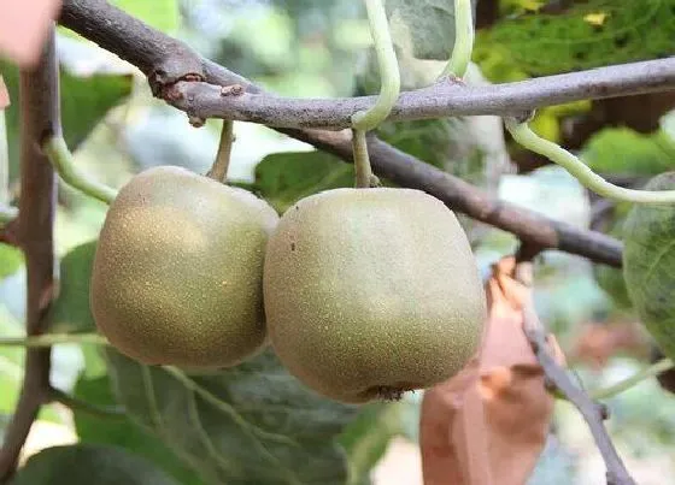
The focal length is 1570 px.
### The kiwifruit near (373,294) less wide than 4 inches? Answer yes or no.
yes

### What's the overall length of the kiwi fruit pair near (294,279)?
3.8 inches

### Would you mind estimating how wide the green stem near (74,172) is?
0.2 inches

